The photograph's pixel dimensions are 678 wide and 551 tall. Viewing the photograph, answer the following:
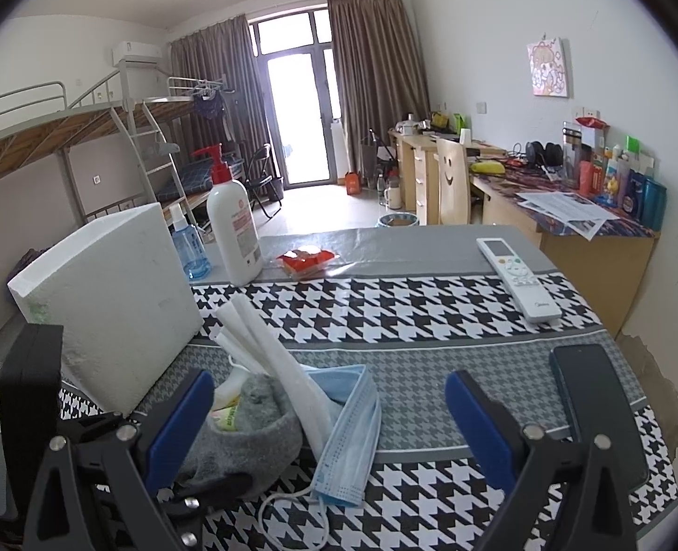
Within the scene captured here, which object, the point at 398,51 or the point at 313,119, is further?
the point at 313,119

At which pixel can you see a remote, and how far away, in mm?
(518,280), 300 mm

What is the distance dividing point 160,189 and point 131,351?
12.126 feet

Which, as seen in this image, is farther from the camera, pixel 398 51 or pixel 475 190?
pixel 398 51

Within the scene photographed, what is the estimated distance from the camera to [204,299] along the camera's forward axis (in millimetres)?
382

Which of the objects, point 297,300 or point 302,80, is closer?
point 297,300

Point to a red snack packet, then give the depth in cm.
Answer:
(308,259), 38.6 cm

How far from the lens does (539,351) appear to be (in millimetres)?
230

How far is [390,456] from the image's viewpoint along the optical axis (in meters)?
0.174

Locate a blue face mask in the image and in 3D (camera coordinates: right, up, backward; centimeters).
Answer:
(352, 430), at (0.9, -9.8, -16.3)

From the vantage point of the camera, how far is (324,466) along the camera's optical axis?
0.142m

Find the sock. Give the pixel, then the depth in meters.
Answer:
(254, 421), 0.144 meters

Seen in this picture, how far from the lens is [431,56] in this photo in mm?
2458

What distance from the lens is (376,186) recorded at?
126.83 inches

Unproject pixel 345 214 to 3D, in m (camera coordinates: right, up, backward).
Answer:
(0.066, 0.596, -2.789)

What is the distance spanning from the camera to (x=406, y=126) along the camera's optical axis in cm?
248.9

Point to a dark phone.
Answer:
(595,402)

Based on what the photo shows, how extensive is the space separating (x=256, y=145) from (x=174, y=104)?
144.2 centimetres

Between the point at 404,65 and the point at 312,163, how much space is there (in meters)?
1.898

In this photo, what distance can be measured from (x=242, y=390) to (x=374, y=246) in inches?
13.25

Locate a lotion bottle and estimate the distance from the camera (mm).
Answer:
(235, 234), 361 mm

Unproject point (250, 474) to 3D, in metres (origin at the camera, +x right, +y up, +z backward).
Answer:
(-0.051, -0.115, -0.131)

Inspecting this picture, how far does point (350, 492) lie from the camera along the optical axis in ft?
0.450
